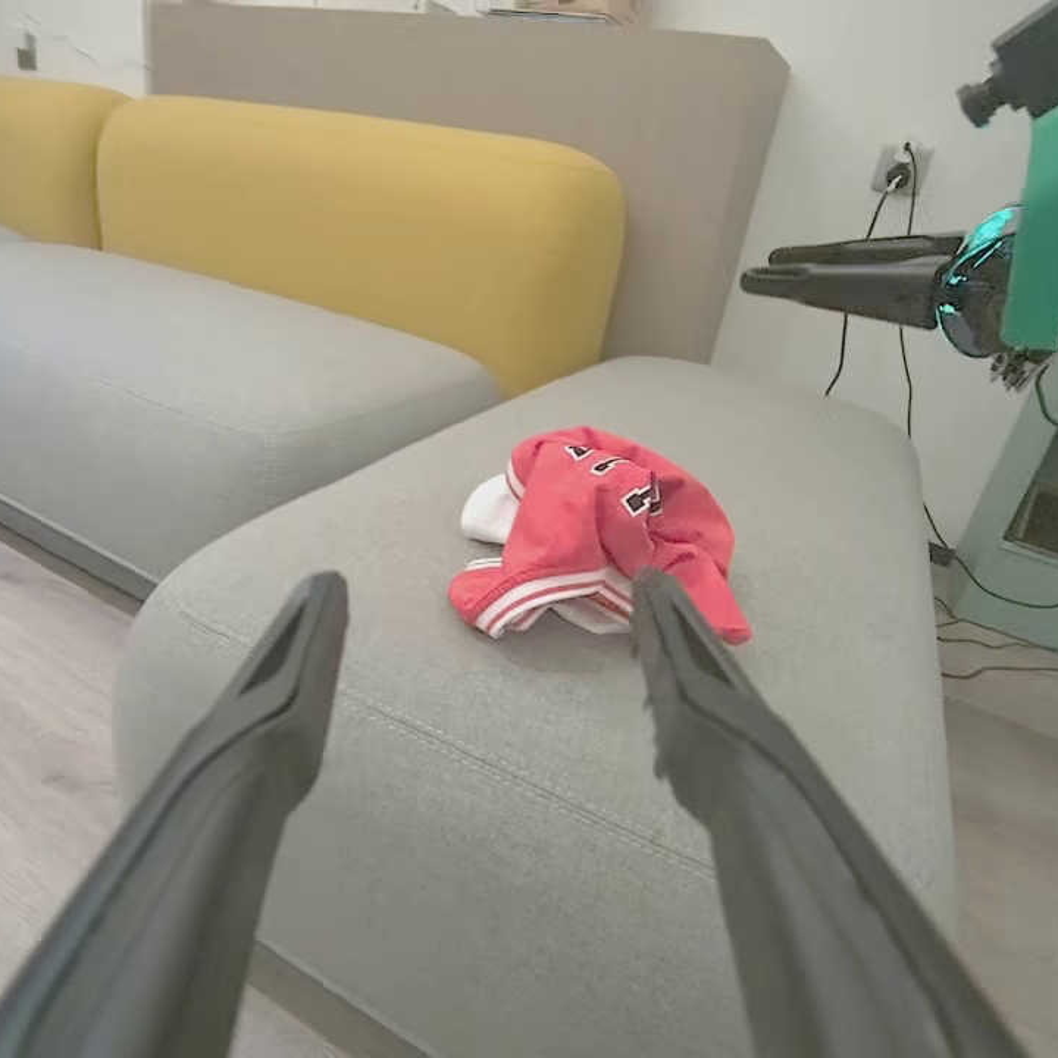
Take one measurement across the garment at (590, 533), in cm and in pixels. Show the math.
Real size ~ 18.8 cm
Endpoints: (466, 530), (732, 537)
Apparent size = sqrt((732 - 466)**2 + (537 - 530)**2) = 266 px
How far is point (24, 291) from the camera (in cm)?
105.8
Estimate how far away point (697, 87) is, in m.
1.218
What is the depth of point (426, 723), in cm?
41.4
